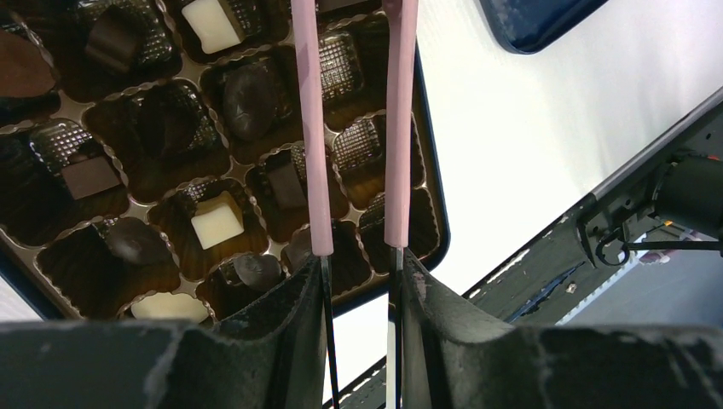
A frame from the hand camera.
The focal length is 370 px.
Taking the point where the gripper's fingers meet when closed as the origin, give the x, y, z location of the cream square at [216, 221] in meters along the camera axes, x right, y down, z forward.
Answer: (-0.070, -0.011, 0.028)
I'm trying to figure out where the brown gridded liner is compared to the tips of the gripper fingers. Can you give me x, y, z in meters? The axes follow the camera: x right, y down, z forward.
Answer: (-0.128, -0.011, 0.002)
